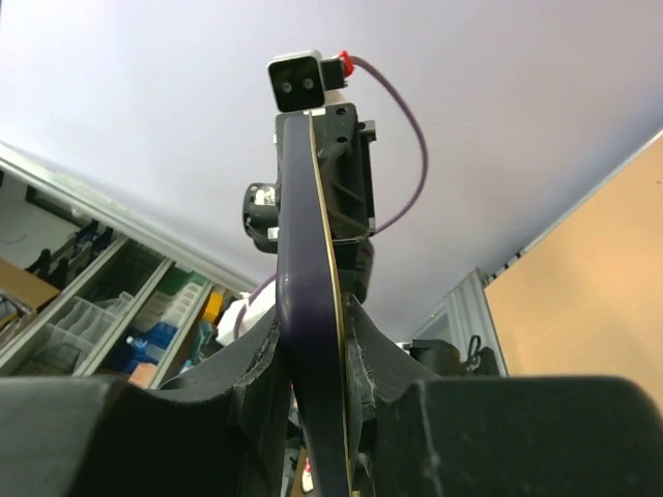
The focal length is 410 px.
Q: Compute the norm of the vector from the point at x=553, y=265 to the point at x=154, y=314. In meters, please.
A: 2.410
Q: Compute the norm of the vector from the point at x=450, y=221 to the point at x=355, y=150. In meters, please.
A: 0.496
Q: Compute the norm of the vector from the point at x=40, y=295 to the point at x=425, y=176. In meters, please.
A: 2.110
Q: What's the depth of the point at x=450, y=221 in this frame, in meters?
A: 0.731
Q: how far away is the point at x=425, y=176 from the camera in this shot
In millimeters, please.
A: 678
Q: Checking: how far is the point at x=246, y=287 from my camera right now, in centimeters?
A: 83.4
